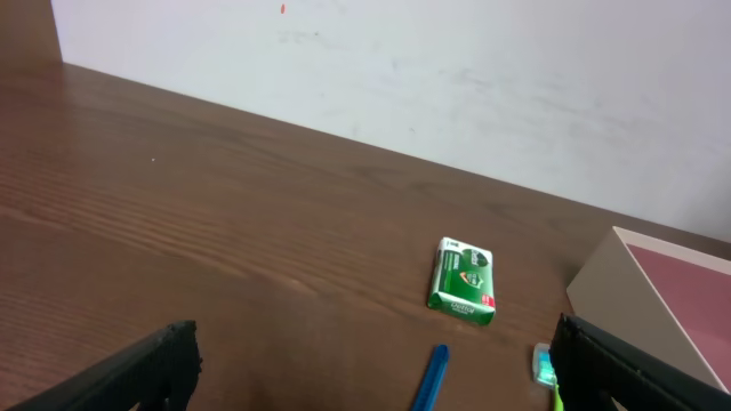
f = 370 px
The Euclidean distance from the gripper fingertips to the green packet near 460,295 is 0.25 meters.
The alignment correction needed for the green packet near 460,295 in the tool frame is 0.08 meters right and 0.14 meters down.
